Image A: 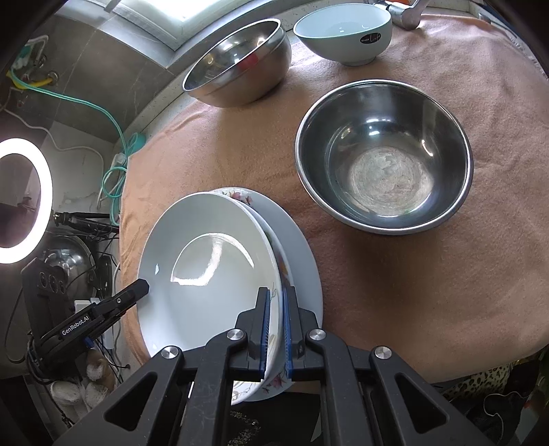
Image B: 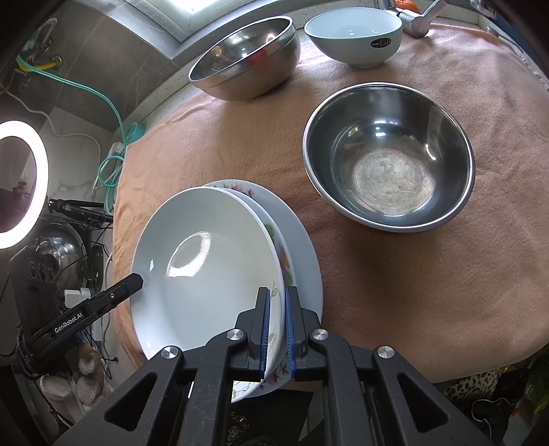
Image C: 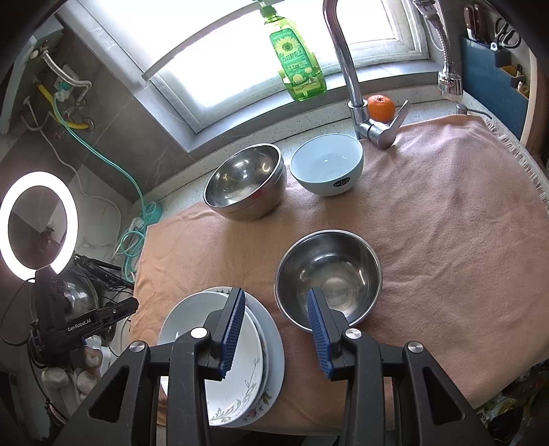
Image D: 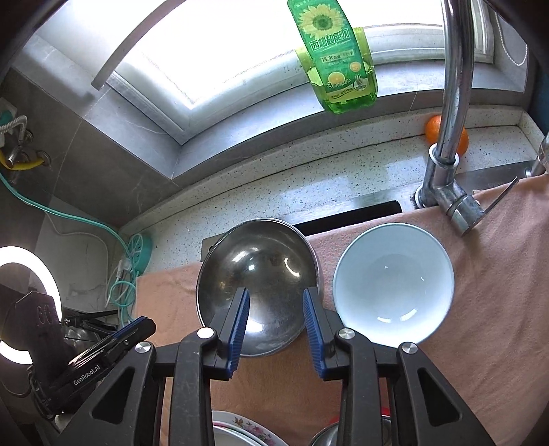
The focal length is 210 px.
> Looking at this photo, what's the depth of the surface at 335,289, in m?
0.178
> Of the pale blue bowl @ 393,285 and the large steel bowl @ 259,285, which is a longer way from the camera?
large steel bowl
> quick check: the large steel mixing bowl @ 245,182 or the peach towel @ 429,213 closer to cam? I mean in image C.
peach towel
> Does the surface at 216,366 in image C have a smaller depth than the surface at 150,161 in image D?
yes
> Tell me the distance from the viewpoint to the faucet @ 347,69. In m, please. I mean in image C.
0.238
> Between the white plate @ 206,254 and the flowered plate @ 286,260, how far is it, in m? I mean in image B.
0.088
